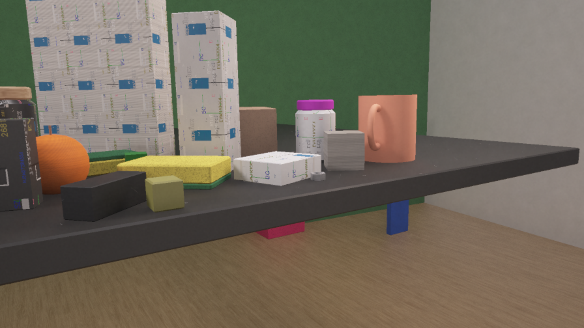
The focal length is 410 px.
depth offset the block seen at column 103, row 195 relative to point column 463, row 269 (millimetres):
-2057
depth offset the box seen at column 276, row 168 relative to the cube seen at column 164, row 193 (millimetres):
99
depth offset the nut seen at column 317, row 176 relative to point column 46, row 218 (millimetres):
136
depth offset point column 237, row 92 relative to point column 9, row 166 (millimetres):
222
